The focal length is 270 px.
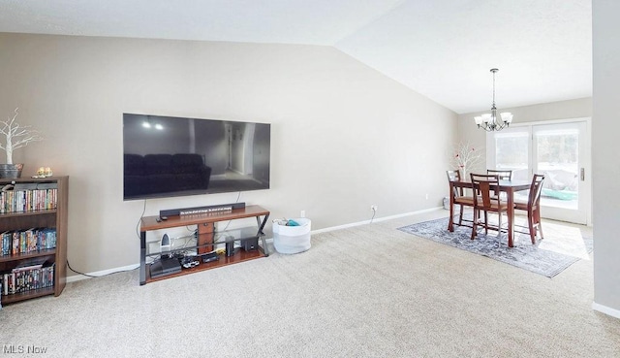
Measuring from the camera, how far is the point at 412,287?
2484 millimetres

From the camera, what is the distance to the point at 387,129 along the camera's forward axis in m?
4.99

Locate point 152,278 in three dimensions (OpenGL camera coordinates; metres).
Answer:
(-1.53, -0.97, -2.61)

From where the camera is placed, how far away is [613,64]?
6.38 feet

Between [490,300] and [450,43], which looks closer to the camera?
[490,300]

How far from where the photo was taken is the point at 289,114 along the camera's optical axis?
3855 mm

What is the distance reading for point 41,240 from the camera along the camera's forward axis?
2.32 m

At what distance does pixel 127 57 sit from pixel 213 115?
1.00m

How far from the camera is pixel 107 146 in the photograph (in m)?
2.73

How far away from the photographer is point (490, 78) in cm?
435

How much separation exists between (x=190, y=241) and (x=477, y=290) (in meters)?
3.04

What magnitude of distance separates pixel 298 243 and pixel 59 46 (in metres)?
3.12

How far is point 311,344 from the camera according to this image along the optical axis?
5.70 ft

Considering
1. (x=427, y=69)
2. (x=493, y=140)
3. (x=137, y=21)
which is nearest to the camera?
(x=137, y=21)

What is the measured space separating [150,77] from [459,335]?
12.0 ft

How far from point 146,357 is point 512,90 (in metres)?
6.05

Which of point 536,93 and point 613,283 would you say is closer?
point 613,283

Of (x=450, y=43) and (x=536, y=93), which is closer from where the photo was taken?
(x=450, y=43)

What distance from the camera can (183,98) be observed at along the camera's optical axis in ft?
10.1

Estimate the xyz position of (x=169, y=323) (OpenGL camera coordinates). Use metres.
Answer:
(-1.03, -1.05, -1.96)

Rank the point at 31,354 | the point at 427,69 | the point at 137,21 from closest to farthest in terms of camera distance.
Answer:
the point at 31,354 → the point at 137,21 → the point at 427,69

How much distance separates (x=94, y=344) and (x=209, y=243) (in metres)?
1.47

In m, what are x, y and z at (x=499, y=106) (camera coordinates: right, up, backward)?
(3.85, 1.48, -5.46)
